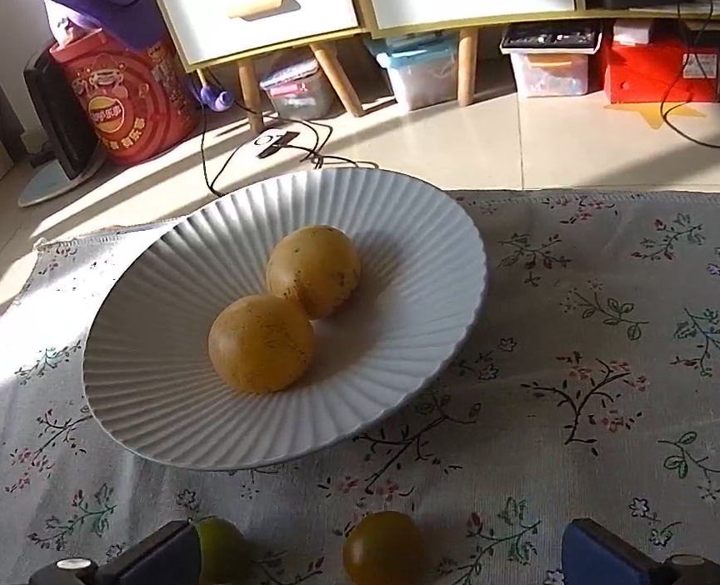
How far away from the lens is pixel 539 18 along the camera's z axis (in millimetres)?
980

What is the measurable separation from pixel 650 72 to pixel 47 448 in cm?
108.8

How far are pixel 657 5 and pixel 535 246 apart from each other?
0.845 m

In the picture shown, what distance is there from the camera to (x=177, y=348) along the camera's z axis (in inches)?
12.25

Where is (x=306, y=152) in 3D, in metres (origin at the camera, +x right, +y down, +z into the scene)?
(-0.101, -0.265, 1.153)

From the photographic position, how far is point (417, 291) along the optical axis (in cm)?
29.3

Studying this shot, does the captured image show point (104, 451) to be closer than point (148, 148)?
Yes

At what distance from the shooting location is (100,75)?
1.209m

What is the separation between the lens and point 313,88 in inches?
47.21

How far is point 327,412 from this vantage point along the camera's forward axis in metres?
0.245

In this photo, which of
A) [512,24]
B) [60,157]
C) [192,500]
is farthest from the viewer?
[60,157]

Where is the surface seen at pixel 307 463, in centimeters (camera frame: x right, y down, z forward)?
(-2.3, 7.3, 26.0)

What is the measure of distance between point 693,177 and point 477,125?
39.8 centimetres

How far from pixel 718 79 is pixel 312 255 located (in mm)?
1015

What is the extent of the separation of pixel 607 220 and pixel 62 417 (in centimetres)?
32.4

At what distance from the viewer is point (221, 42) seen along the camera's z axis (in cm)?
110.2

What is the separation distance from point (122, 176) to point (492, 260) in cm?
120.1

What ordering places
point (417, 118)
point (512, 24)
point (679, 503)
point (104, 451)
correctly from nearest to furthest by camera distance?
point (679, 503), point (104, 451), point (512, 24), point (417, 118)

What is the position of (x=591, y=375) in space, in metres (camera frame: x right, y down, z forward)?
(0.099, 0.034, 0.251)

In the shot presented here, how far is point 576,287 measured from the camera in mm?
294

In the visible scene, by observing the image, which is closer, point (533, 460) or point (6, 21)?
point (533, 460)

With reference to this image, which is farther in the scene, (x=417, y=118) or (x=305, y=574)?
(x=417, y=118)

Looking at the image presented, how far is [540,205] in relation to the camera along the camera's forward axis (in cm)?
34.8
